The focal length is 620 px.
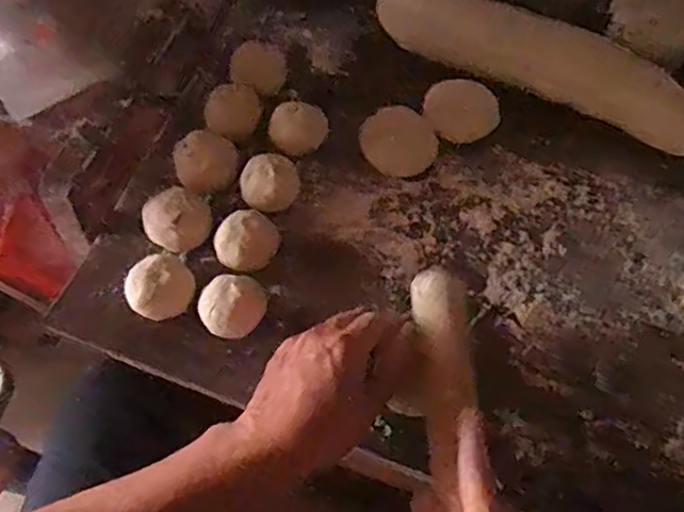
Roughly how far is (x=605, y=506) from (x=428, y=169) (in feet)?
1.000

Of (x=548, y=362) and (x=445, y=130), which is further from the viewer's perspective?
(x=445, y=130)

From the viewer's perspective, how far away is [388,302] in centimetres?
50.3

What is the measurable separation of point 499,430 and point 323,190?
9.58 inches

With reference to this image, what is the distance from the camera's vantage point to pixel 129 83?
1.672 ft

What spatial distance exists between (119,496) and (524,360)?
12.26 inches

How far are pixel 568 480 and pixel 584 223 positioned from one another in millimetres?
223

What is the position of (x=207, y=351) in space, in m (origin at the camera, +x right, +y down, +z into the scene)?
(-0.136, 0.097, 0.622)

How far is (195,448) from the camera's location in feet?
1.232

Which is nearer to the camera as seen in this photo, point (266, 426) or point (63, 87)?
point (266, 426)

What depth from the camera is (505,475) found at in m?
0.452

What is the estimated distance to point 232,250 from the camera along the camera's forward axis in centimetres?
48.1

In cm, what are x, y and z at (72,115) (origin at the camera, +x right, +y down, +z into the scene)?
(-20.7, -10.8, 48.0)

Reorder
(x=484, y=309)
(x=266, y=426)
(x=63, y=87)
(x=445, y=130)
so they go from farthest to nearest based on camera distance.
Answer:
(x=445, y=130), (x=484, y=309), (x=63, y=87), (x=266, y=426)

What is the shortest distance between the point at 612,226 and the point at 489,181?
11.3cm

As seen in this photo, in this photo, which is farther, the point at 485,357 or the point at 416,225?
the point at 416,225

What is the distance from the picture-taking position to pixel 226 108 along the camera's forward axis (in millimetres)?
573

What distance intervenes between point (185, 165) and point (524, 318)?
304mm

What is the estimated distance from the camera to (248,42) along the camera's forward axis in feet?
1.913

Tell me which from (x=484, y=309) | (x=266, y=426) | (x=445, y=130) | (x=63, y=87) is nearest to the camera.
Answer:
(x=266, y=426)

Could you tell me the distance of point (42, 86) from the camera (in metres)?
0.448

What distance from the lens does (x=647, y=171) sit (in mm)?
585

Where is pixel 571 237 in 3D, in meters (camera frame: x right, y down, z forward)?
(0.199, -0.015, 0.547)
